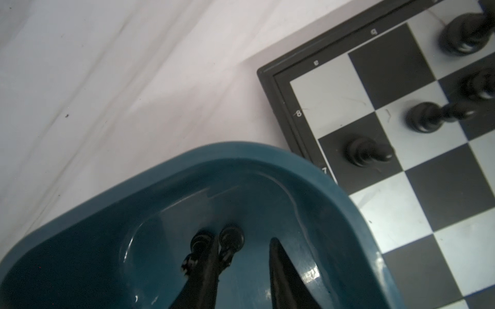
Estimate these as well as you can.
- end effector tip to the board at (343, 88) distance: 10.3 cm
- hand lateral shift for the black chessman at (427, 116): 9.4 cm right
- claw alignment to the black pawn at (365, 151): 6.4 cm right, then 4.6 cm up
- Image up/down needed from the tool axis for the teal bin at (104, 258): down
- Aim at the black chessman at (427, 116) image vertical direction: up
- the teal bin at (104, 258) left/right of gripper: left
